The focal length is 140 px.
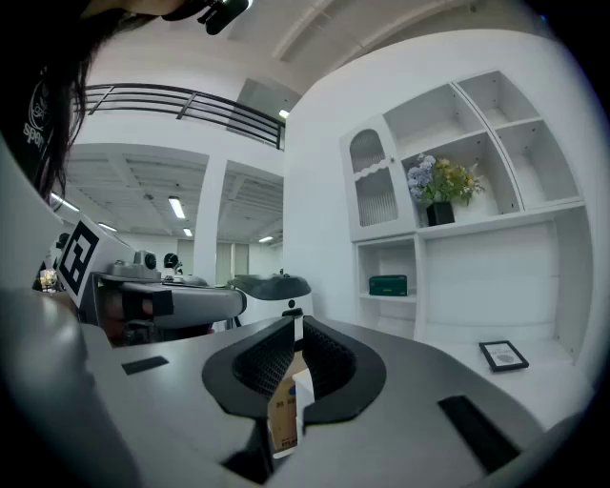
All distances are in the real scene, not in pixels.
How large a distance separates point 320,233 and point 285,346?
1.159m

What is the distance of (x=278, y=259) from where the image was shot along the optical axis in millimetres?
6272

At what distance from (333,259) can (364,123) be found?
92.3 centimetres

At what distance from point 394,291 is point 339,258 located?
1.795 feet

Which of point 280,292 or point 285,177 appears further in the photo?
point 285,177

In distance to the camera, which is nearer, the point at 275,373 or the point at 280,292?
the point at 275,373

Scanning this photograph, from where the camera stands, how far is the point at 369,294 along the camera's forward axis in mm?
595

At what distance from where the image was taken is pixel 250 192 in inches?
100.82

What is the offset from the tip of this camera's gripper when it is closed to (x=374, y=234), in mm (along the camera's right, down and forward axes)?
(307, -92, 481)

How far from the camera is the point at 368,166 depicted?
0.627 metres

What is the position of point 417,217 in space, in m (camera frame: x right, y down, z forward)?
(0.477, -0.110, 0.511)

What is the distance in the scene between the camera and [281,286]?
0.866 m

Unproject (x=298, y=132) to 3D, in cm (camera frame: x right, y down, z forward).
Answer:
(-7.6, -146.3, 160.4)

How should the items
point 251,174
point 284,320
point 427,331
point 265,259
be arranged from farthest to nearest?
point 265,259 > point 251,174 > point 427,331 > point 284,320

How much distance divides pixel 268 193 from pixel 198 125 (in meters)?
1.612

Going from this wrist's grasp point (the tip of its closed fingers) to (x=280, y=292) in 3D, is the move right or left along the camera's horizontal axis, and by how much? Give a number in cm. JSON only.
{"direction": "left", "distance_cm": 13.9}

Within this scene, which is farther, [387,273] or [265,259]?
[265,259]

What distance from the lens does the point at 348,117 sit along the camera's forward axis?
37.73 inches

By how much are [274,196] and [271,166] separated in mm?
1039

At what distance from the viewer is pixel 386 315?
71.6 cm

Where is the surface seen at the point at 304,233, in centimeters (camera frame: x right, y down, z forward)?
(-0.1, -10.8, 142.1)

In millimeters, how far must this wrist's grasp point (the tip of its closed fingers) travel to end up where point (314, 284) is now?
1196

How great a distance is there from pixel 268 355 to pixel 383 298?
608mm

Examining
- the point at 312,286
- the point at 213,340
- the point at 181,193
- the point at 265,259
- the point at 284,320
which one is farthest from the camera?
the point at 265,259

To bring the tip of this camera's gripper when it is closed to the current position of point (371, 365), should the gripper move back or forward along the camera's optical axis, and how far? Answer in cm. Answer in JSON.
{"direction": "back", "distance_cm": 5.9}

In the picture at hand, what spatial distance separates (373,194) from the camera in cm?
60.7

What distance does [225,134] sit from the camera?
1433 millimetres
